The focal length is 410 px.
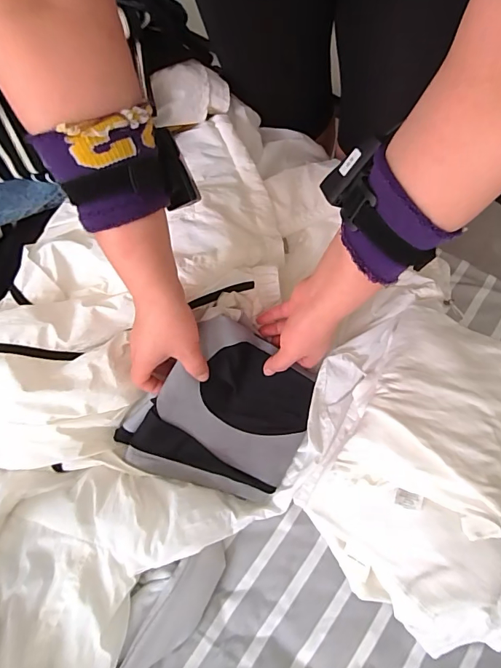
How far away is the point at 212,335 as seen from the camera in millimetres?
443

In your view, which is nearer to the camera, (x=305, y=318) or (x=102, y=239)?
(x=102, y=239)

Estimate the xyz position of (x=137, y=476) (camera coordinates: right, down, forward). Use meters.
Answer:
(-0.120, 0.153, 0.483)

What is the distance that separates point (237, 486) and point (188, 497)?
0.054 m

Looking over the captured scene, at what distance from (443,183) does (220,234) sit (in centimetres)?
28.6

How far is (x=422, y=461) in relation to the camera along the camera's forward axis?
377 mm

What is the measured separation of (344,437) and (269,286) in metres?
0.196

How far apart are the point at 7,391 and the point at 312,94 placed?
535 millimetres

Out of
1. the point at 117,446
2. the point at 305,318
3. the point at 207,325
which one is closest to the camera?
the point at 305,318

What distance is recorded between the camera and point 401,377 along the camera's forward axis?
418mm

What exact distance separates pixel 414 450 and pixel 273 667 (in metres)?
0.263

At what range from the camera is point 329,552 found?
0.461 m

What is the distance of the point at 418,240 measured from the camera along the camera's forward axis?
11.59 inches

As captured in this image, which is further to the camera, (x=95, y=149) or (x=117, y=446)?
(x=117, y=446)

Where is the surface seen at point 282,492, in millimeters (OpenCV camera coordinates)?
(39, 177, 481)

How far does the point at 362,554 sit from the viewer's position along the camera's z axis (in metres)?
0.424

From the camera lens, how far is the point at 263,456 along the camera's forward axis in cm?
48.2

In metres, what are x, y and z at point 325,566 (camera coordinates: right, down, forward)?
(0.083, 0.247, 0.459)

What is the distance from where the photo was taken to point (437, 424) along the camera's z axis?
15.28 inches

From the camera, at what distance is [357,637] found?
0.433 metres

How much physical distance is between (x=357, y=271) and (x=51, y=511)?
37.9cm

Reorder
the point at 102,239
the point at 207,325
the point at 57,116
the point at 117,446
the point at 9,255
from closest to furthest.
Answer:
the point at 57,116 → the point at 102,239 → the point at 207,325 → the point at 117,446 → the point at 9,255

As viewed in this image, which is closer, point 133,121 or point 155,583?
point 133,121
